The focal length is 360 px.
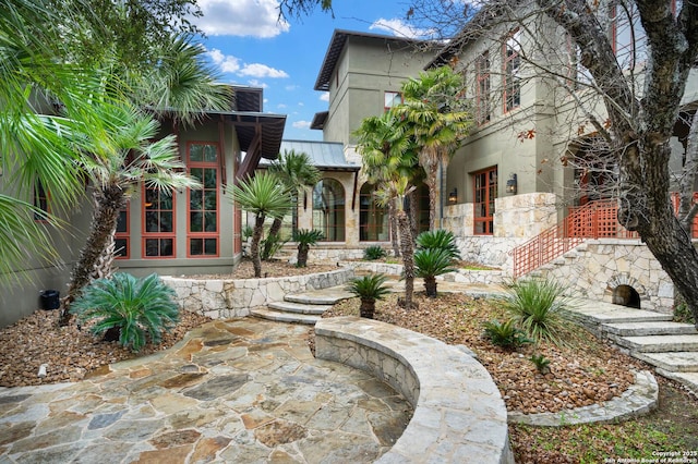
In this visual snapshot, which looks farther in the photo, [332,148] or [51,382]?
[332,148]

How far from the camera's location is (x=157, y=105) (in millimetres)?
6613

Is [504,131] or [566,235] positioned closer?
[566,235]

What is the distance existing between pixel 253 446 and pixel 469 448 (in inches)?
69.5

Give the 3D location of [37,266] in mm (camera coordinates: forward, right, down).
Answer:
(6777, -5841, 644)

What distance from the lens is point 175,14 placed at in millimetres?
3301

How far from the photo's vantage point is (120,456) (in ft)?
9.42

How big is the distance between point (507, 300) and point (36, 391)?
6.53 meters

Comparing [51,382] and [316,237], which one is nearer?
[51,382]

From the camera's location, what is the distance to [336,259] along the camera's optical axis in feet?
50.2

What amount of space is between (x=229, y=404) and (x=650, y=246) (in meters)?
4.08

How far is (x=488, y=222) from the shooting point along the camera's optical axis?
1306 cm

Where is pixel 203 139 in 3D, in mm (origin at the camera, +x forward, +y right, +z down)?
(9445, -3806, -2409)

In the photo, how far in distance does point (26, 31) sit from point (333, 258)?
1359 cm

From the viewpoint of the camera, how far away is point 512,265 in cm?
1089

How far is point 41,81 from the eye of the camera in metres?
2.56

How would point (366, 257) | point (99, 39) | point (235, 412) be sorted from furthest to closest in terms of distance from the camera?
point (366, 257) → point (235, 412) → point (99, 39)

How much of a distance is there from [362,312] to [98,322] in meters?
4.07

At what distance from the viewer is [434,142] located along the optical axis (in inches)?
487

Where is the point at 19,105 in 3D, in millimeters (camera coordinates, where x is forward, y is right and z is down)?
(2434, -2222, -856)

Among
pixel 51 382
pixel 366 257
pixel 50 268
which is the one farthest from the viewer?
pixel 366 257

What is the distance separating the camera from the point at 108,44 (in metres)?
3.05

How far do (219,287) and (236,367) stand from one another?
3.15m
